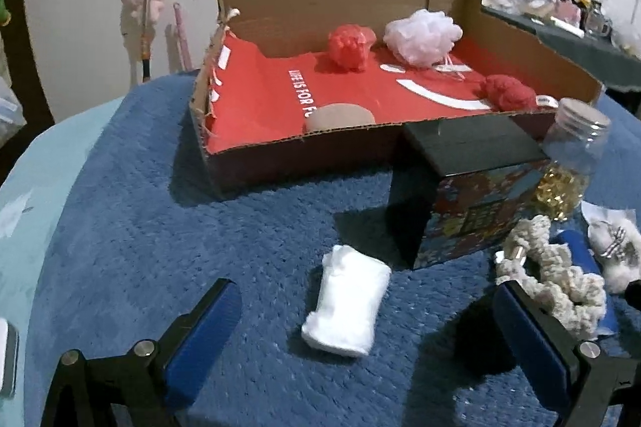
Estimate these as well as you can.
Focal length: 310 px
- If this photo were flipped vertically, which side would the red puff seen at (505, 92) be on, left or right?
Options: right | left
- right
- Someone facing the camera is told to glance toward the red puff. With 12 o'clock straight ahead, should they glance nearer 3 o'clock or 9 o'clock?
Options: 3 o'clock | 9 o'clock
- 9 o'clock
